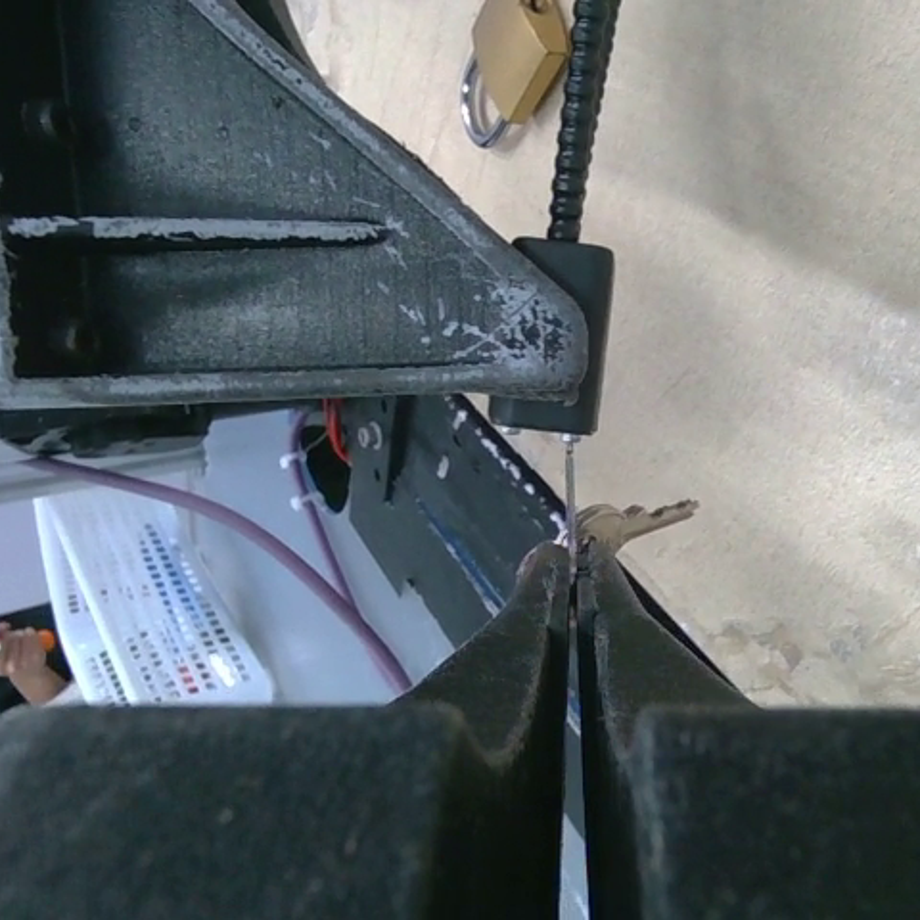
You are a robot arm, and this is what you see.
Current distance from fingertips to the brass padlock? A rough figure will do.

17cm

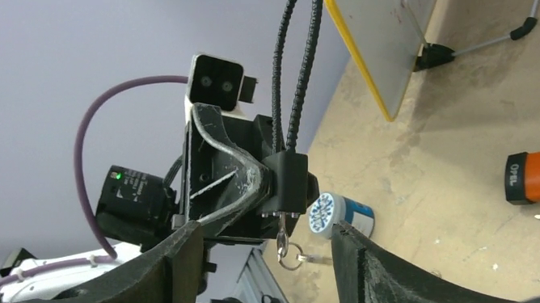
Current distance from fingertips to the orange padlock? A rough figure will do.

27cm

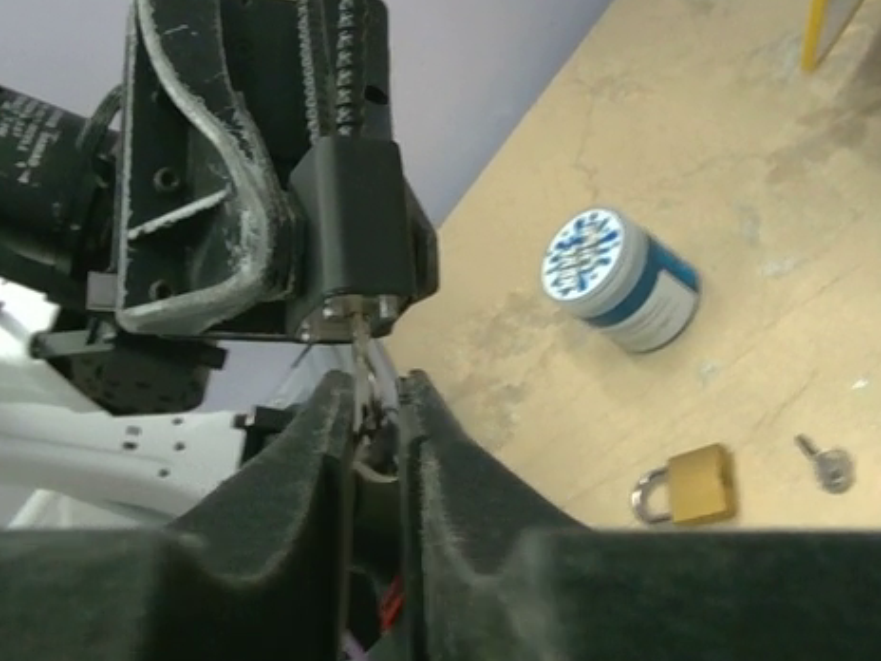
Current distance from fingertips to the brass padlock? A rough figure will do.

32cm

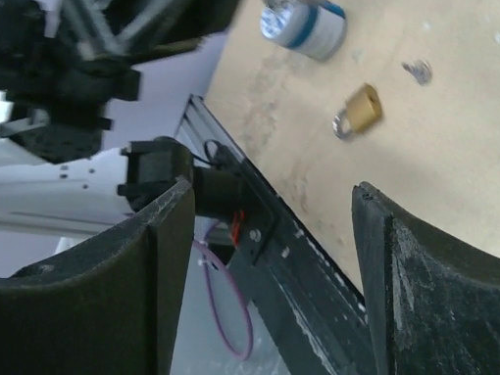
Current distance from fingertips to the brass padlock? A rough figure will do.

26cm

